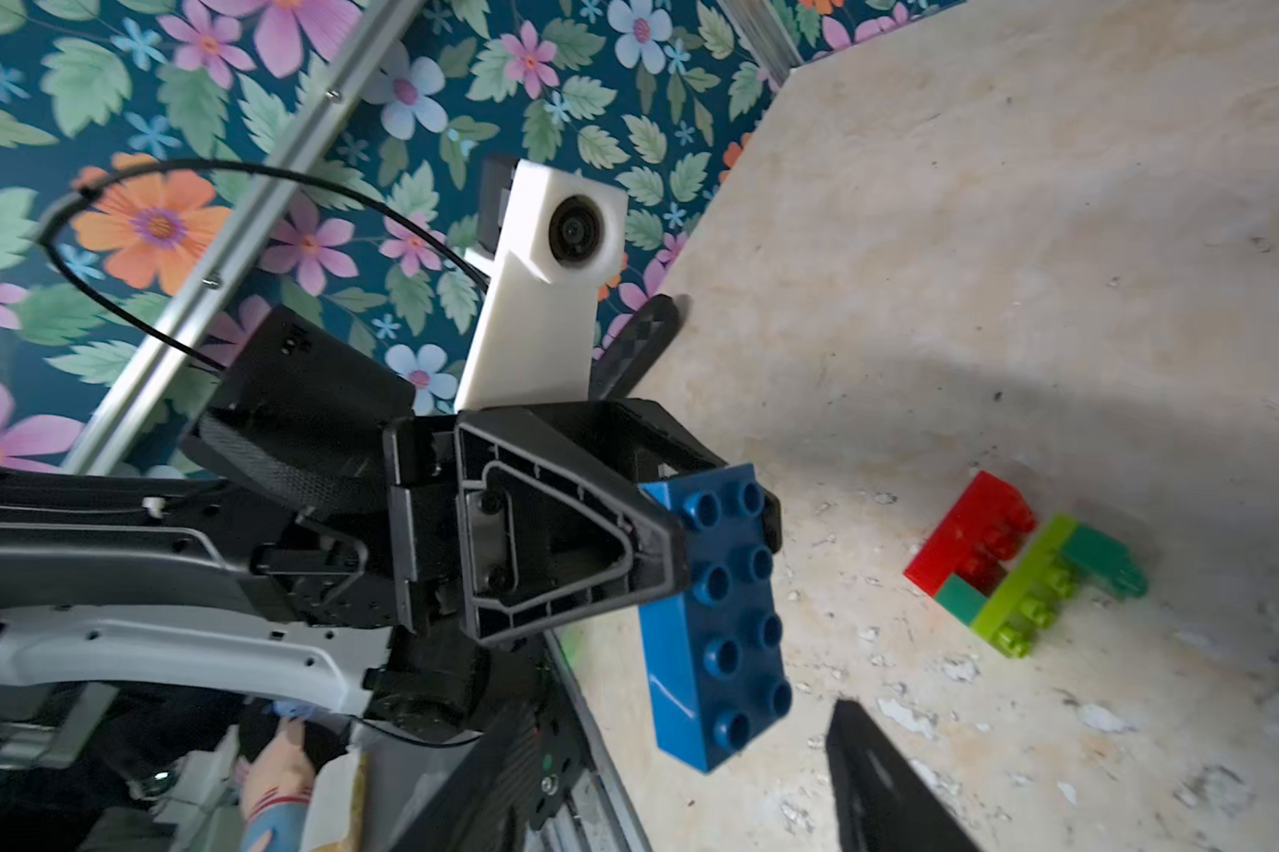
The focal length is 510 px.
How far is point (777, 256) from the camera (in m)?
0.522
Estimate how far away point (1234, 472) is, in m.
0.212
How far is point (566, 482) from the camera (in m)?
0.127
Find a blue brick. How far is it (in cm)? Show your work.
Position in the image: (720, 691)
Edge pixels: (641, 630), (774, 611)
Span in pixels = sqrt((774 - 641)^2 + (630 - 611)^2) = 134 px
Physical span: about 3.2 cm
Distance = focal length * physical span / span in pixels = 510 * 3.2 / 134 = 12.2 cm
